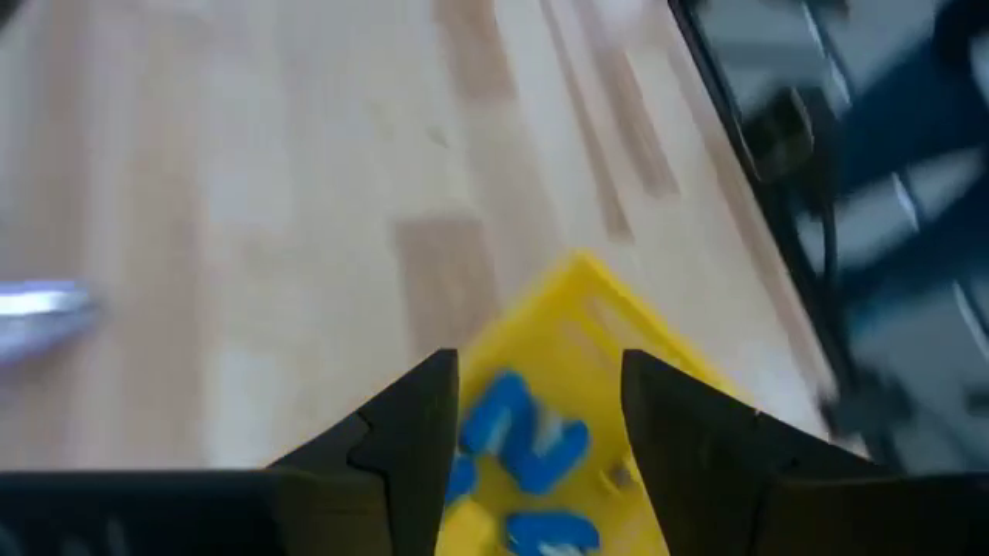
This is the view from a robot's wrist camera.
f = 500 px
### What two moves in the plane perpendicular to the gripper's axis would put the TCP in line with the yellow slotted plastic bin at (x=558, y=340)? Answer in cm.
2.0 centimeters right, 5.6 centimeters down

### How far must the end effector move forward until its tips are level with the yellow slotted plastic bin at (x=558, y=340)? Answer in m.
around 0.127 meters

